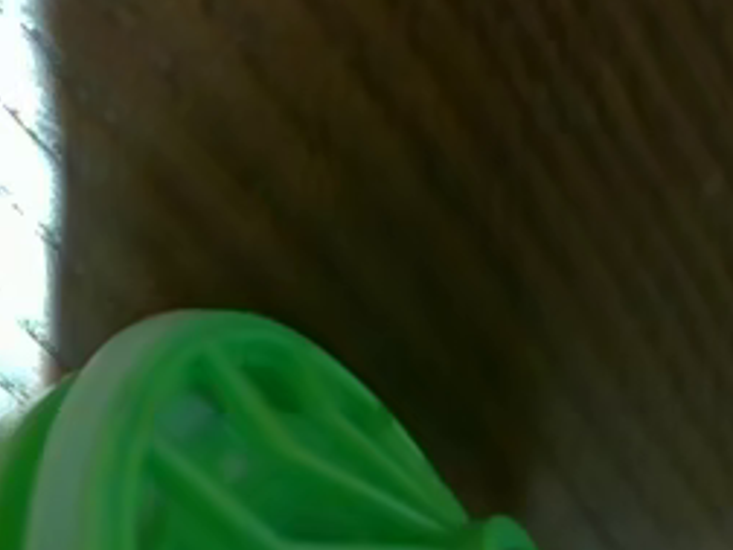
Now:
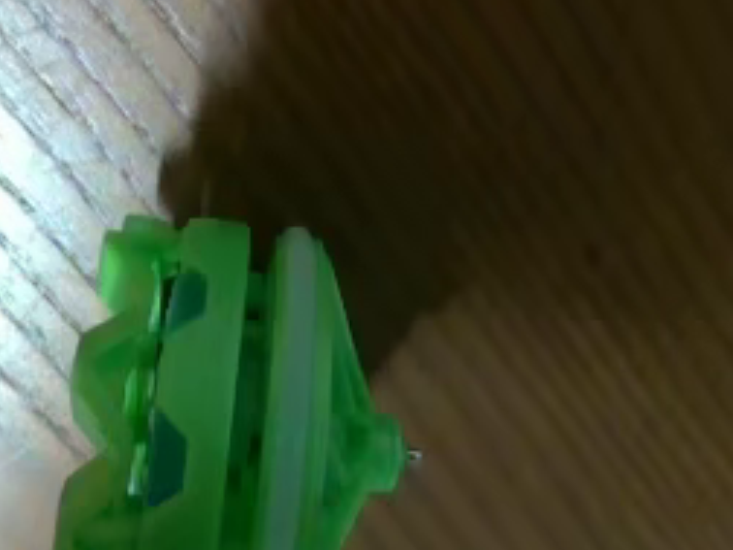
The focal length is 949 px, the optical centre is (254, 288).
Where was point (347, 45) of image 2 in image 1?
[531, 53]
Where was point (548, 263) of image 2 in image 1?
out of view
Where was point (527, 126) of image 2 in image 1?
out of view
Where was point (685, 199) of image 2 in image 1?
out of view
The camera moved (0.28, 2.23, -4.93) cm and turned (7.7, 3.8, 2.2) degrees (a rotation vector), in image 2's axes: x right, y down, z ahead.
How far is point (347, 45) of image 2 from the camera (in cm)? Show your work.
Same point in image 1: (531, 53)
Lens distortion: small
Without the rotation = (531, 53) rotated by (-7.7, -3.8, -2.2) degrees = (452, 179)
Shift in y = 179 − 45 = 134 px
Pixels from centre = 179 − 288 = -109 px
Depth = (focal length × move down − pixels from centre × move ahead) / shift = (949 × 2.23 − (-109) × (-4.93)) / 134 = (2116.27 − 537.37) / 134 = 1578.9 / 134 = 11.8 cm
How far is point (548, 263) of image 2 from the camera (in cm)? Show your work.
Same point in image 1: out of view, so can't triangulate
Depth by eye ≈ 13.2 cm
